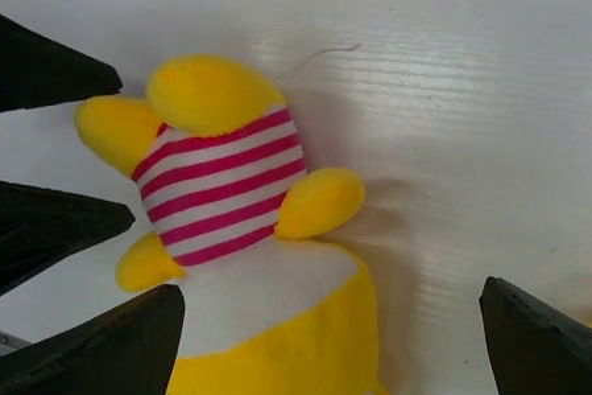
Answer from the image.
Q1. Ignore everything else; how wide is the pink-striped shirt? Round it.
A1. 2 inches

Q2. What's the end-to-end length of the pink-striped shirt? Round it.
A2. 3 inches

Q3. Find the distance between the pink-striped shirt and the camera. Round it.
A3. 9 inches

